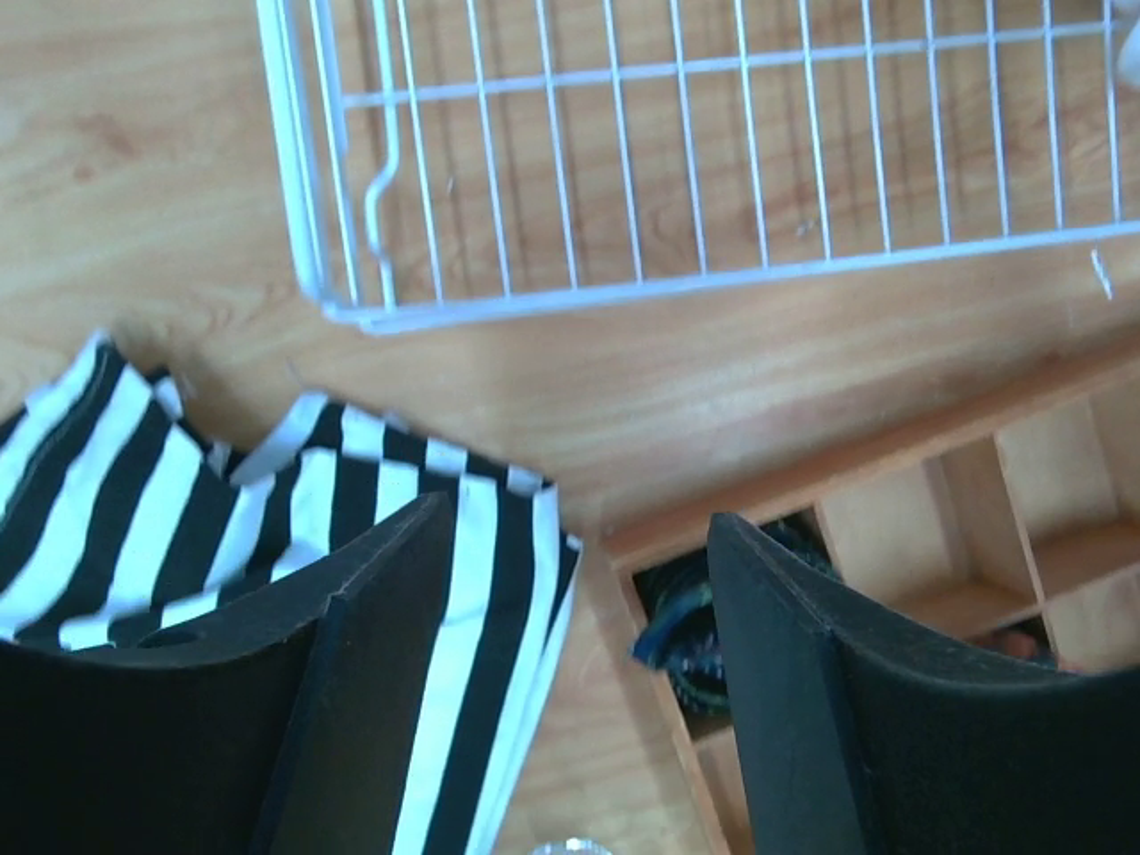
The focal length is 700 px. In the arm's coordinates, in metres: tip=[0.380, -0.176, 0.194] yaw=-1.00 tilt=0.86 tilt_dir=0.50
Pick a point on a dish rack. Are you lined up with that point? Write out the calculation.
Dish rack: pixel (492, 159)
Where the gripper would land if lowered straight down: (550, 465)
Offset right in the image ≈ -0.029 m
Offset up in the image ≈ 0.138 m
Image right, in the arm's axes = (cos(yaw), sin(yaw)) = (cos(-1.00), sin(-1.00)) = (0.540, -0.841)
Image up, in the arm's axes = (-sin(yaw), cos(yaw)) = (0.841, 0.540)
Move = offset right * image right + offset up * image up = -0.029 * (0.540, -0.841) + 0.138 * (0.841, 0.540) = (0.100, 0.099) m
Target = tip + move = (0.380, -0.176) + (0.100, 0.099) = (0.480, -0.077) m
Distance to move = sqrt(0.100^2 + 0.099^2) = 0.141 m
Lined up (within 0.02 m)? 0.141 >= 0.02, so no
